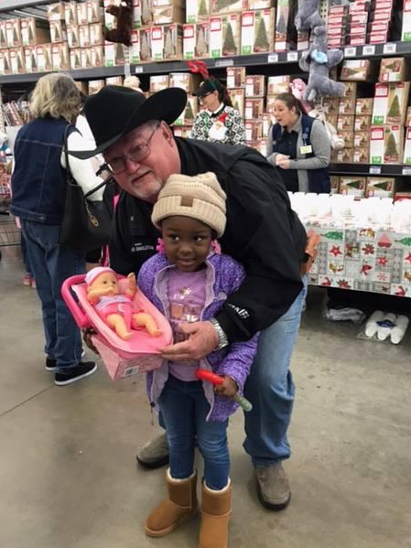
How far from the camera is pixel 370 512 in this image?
176 cm

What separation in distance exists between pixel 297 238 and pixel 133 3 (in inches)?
160

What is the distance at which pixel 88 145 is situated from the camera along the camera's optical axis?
235 centimetres

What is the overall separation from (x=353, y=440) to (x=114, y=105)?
1705mm

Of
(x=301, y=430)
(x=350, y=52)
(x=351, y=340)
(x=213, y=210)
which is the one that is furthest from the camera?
(x=350, y=52)

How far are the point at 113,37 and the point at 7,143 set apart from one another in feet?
5.49

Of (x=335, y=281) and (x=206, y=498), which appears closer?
(x=206, y=498)

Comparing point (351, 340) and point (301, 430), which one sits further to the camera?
point (351, 340)

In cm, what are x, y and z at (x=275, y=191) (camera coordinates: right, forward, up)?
(20, 143, 24)

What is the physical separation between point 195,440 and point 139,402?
33.3 inches

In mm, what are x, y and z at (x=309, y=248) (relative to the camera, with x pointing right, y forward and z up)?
(372, 1760, 91)

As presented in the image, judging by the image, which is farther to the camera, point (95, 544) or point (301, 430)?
point (301, 430)

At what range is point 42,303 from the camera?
2682 millimetres

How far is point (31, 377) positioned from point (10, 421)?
449 millimetres

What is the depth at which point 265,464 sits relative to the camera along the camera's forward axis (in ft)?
6.05

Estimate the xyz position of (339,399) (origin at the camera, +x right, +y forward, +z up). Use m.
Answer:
(0.67, 2.48, -0.63)

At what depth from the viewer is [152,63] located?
479 centimetres

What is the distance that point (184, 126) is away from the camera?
15.6 feet

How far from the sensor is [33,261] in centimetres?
259

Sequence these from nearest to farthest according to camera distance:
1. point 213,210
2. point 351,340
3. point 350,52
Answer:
point 213,210 → point 351,340 → point 350,52

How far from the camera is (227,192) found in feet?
4.49

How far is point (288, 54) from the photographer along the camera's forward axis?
13.4 ft

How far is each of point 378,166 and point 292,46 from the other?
4.16 feet
